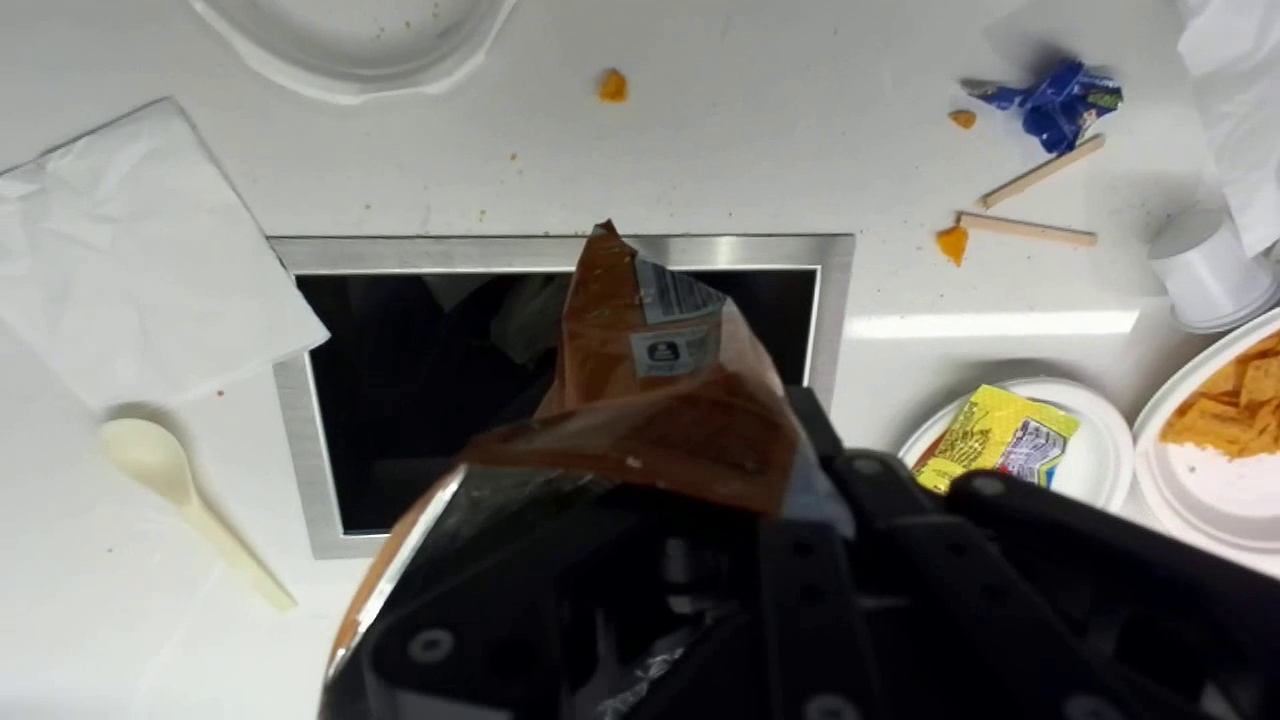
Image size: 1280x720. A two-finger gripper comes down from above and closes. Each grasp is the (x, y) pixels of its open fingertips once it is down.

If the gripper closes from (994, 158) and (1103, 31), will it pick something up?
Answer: Yes

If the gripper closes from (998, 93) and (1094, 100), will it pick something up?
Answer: No

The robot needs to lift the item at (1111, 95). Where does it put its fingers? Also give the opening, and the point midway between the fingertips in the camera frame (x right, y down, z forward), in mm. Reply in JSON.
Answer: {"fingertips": [[1004, 150], [1094, 41]], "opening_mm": 57, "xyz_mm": [186, -123, 340]}

